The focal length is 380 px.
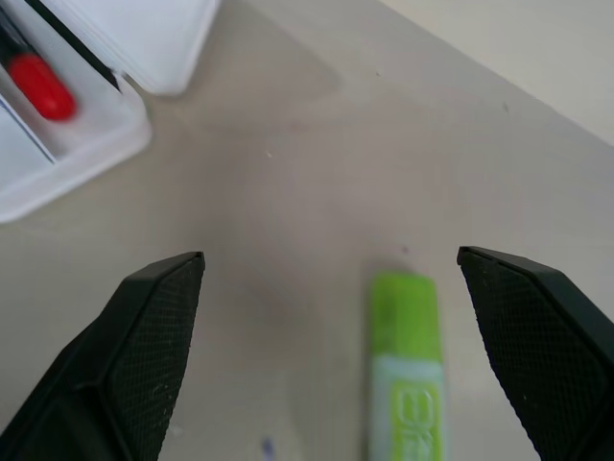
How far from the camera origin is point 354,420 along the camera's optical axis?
0.14 metres

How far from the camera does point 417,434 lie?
13.7 cm

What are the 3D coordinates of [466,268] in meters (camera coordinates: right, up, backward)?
(0.043, -0.010, -0.098)

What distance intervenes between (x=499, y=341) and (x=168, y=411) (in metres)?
0.07

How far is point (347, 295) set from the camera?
0.525 ft

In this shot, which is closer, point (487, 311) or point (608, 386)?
point (608, 386)

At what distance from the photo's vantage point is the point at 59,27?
0.649 feet

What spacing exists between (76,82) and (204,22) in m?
0.09

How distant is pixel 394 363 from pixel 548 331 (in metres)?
0.09

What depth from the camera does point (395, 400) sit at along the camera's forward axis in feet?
0.47

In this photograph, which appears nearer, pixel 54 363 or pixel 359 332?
pixel 54 363

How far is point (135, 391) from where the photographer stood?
6.2 centimetres

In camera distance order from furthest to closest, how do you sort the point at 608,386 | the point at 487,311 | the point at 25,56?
the point at 25,56
the point at 487,311
the point at 608,386

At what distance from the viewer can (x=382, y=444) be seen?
0.443 feet

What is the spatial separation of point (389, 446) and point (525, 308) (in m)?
0.09

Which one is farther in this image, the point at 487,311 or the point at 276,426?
the point at 276,426

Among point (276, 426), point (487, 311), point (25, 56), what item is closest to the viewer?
point (487, 311)

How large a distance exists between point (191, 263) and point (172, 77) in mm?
116

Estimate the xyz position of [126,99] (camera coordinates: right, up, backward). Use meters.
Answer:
(-0.091, 0.068, -0.194)

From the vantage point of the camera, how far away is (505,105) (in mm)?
243

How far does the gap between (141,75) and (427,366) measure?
0.596ft

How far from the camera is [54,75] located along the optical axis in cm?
18.5

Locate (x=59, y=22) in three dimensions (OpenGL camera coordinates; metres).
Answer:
(-0.129, 0.110, -0.198)
